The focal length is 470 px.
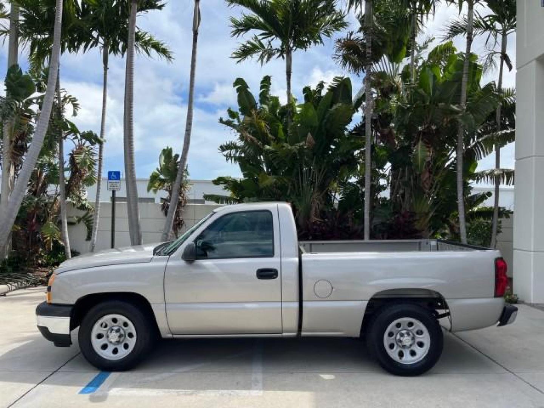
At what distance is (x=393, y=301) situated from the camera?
209 inches

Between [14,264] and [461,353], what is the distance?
34.6 ft

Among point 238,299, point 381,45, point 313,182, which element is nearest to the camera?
point 238,299

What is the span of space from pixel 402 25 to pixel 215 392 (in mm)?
9085

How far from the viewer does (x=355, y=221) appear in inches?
479

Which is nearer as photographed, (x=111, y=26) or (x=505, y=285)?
(x=505, y=285)

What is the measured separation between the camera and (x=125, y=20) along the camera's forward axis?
37.9 ft

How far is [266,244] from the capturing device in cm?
529

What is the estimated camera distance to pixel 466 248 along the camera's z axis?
6.06 meters

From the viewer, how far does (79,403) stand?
4469mm

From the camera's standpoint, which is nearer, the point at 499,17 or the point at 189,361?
the point at 189,361

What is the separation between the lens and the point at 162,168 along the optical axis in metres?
14.1

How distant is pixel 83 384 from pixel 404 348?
344 cm

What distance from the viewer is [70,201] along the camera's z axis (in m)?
13.0

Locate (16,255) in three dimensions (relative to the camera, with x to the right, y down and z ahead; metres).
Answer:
(-6.44, 1.31, 11.98)

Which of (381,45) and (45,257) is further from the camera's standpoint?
(45,257)

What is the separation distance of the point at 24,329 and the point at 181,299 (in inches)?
135

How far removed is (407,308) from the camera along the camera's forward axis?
519 centimetres

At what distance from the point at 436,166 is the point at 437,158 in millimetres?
215

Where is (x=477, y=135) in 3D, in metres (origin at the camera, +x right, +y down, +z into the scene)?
(4.96, -1.67, 11.48)

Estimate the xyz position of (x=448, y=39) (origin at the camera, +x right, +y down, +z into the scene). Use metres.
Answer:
(4.06, -3.78, 10.90)

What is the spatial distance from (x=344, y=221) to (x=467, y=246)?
18.3 feet

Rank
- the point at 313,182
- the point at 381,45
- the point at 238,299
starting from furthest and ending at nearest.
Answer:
the point at 313,182, the point at 381,45, the point at 238,299
